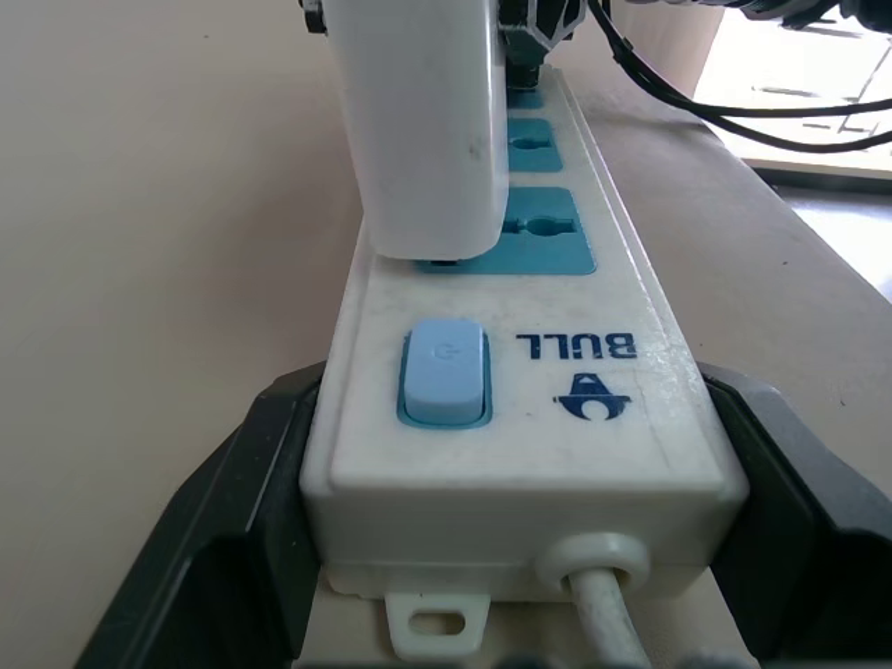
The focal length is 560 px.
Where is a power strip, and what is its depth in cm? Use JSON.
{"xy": [600, 463], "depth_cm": 7.2}
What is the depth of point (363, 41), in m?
0.070
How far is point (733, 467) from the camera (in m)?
0.071
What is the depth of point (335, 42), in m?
0.071
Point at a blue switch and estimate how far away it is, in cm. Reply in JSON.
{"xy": [443, 365], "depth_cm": 7.9}
